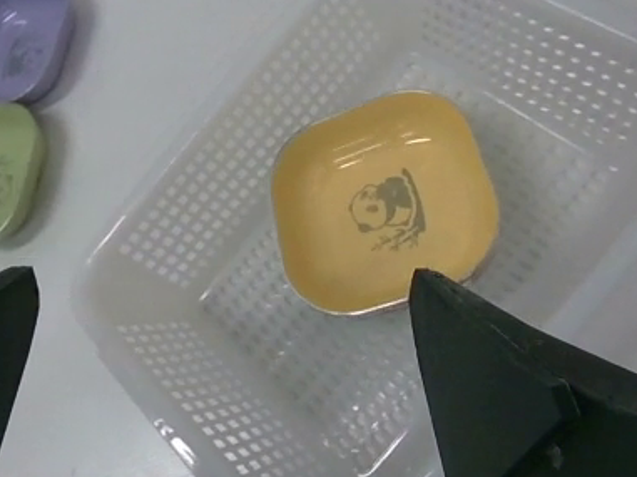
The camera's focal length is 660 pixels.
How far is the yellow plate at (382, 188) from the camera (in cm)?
43.3
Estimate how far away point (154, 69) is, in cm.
62.2
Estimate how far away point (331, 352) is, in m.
0.47
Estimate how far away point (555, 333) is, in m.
0.33
